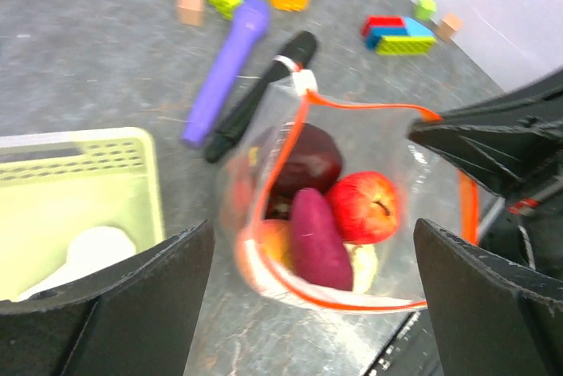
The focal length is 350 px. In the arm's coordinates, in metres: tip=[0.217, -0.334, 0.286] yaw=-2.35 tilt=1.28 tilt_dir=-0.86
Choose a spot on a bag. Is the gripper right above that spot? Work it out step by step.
Bag: at (272, 263)
Where the gripper would land: (280, 264)
Offset right in the image ≈ -0.006 m
Offset up in the image ≈ 0.001 m
Image right, in the arm's axes = (cos(yaw), sin(yaw)) = (cos(-2.35), sin(-2.35)) = (-0.703, -0.711)
Image up, in the arm's axes = (-sin(yaw), cos(yaw)) = (0.711, -0.703)
Move = offset right × image right + offset up × image up = -0.006 × (-0.703, -0.711) + 0.001 × (0.711, -0.703) = (0.005, 0.004) m
New position = tip + move = (0.217, -0.334) + (0.005, 0.004) = (0.222, -0.330) m
Length of the move = √(0.005² + 0.004²) = 0.006 m
Lined up (within 0.02 m)? 0.006 < 0.02, so yes
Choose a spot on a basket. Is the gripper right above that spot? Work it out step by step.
Basket: at (65, 184)
Where the gripper would land: (280, 264)
Offset right in the image ≈ -0.217 m
Offset up in the image ≈ 0.106 m
Image right, in the arm's axes = (cos(yaw), sin(yaw)) = (cos(-2.35), sin(-2.35)) = (-0.703, -0.711)
Image up, in the arm's axes = (-sin(yaw), cos(yaw)) = (0.711, -0.703)
Move = offset right × image right + offset up × image up = -0.217 × (-0.703, -0.711) + 0.106 × (0.711, -0.703) = (0.228, 0.080) m
New position = tip + move = (0.217, -0.334) + (0.228, 0.080) = (0.445, -0.254) m
Length of the move = √(0.228² + 0.080²) = 0.242 m
Lined up (within 0.02 m)? 0.242 ≥ 0.02, so no
